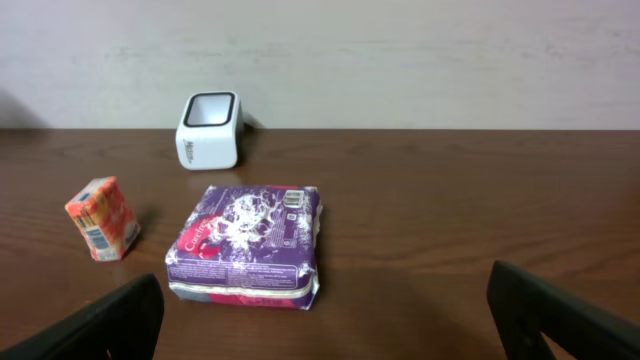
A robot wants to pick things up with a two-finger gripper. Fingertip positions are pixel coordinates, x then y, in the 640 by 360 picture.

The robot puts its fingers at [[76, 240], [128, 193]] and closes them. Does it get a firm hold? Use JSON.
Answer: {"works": true}

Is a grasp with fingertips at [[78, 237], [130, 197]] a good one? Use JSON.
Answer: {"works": true}

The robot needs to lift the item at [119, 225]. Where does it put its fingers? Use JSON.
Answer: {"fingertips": [[53, 234], [146, 197]]}

